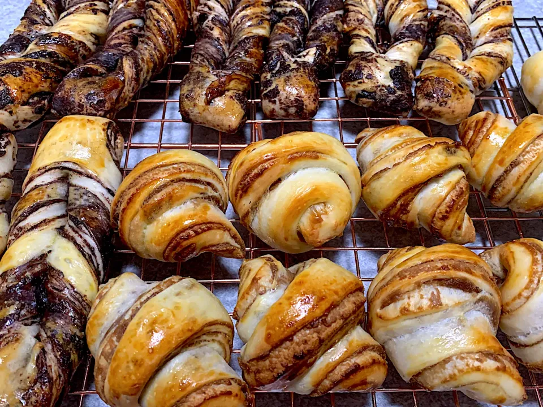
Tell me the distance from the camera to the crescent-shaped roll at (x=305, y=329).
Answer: Estimated at 0.280m.
